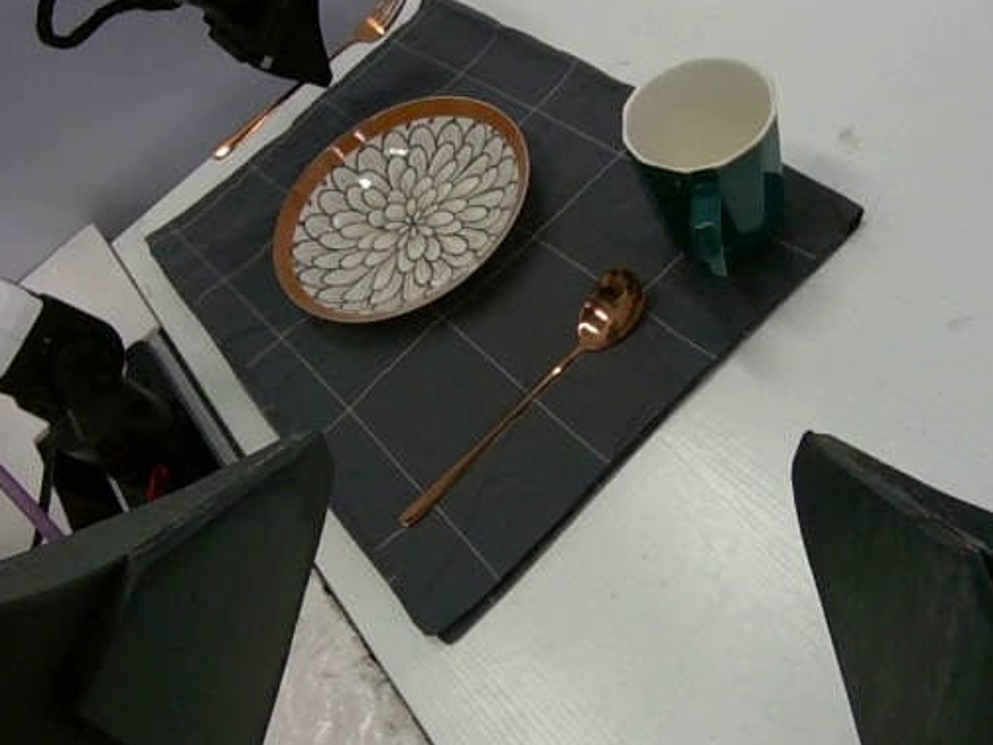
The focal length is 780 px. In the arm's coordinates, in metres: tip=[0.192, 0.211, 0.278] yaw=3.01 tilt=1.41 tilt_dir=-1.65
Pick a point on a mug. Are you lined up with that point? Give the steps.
Mug: pixel (702, 123)
Spot straight below the gripper: (739, 661)
Offset right in the image ≈ 0.022 m, after correcting for the viewing angle (in raw pixels, the point is left of the landing spot)
Offset up in the image ≈ 0.267 m
Image right, in the arm's axes = (cos(yaw), sin(yaw)) = (cos(3.01), sin(3.01)) = (-0.991, 0.131)
Image up, in the arm's axes = (-sin(yaw), cos(yaw)) = (-0.131, -0.991)
Move = offset right · image right + offset up · image up = 0.022 · (-0.991, 0.131) + 0.267 · (-0.131, -0.991) = (-0.057, -0.262) m
Target = tip + move = (0.192, 0.211) + (-0.057, -0.262) = (0.135, -0.051) m
Length of the move = √((-0.057)² + (-0.262)²) = 0.268 m
Lined up (within 0.02 m)? 0.268 ≥ 0.02, so no
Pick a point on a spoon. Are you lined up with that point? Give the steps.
Spoon: pixel (609, 318)
Spot straight below the gripper: (739, 661)
Offset right in the image ≈ -0.053 m
Offset up in the image ≈ 0.197 m
Image right, in the arm's axes = (cos(yaw), sin(yaw)) = (cos(3.01), sin(3.01)) = (-0.991, 0.131)
Image up, in the arm's axes = (-sin(yaw), cos(yaw)) = (-0.131, -0.991)
Move = offset right · image right + offset up · image up = -0.053 · (-0.991, 0.131) + 0.197 · (-0.131, -0.991) = (0.027, -0.202) m
Target = tip + move = (0.192, 0.211) + (0.027, -0.202) = (0.219, 0.009) m
Length of the move = √(0.027² + (-0.202)²) = 0.204 m
Lined up (within 0.02 m)? 0.204 ≥ 0.02, so no
